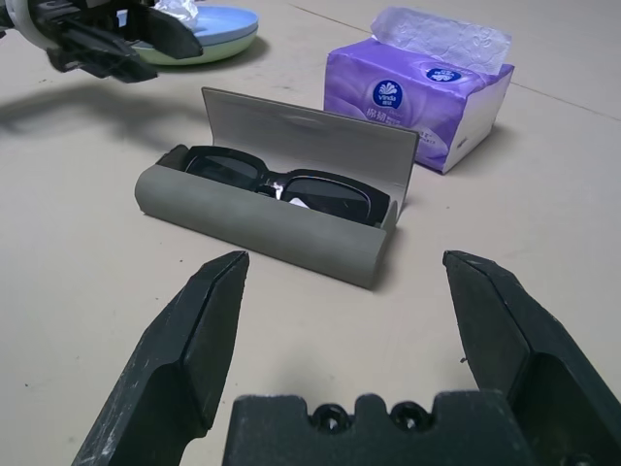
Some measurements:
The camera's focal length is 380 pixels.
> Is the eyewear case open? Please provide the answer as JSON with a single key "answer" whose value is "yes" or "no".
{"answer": "yes"}
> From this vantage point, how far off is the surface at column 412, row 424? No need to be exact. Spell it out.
Six centimetres.
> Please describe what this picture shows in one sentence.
A robot gripper faces a pale surface holding an open grey case with dark sunglasses inside, a purple pack of tissues, and stacked blue and green dishes beside another dark gripper.
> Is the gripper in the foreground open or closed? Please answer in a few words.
The gripper is open.
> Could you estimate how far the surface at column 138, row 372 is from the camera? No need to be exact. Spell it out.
Seven centimetres.
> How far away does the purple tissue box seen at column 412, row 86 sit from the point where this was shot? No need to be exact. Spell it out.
Twenty-seven centimetres.
